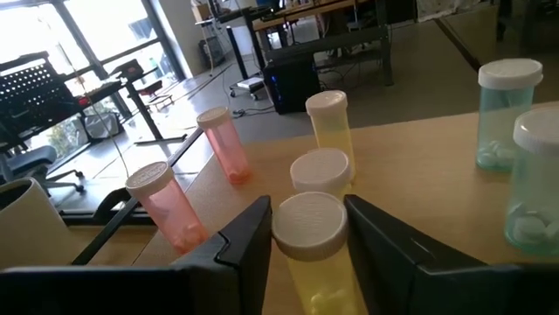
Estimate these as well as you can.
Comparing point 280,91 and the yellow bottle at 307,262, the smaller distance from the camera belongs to the yellow bottle at 307,262.
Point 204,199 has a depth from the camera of twenty-four centimetres.
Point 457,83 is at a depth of two hundred forty-three centimetres.
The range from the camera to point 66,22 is three hundred forty-five centimetres.
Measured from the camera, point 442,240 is fifteen centimetres away.
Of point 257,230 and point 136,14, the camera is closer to point 257,230.
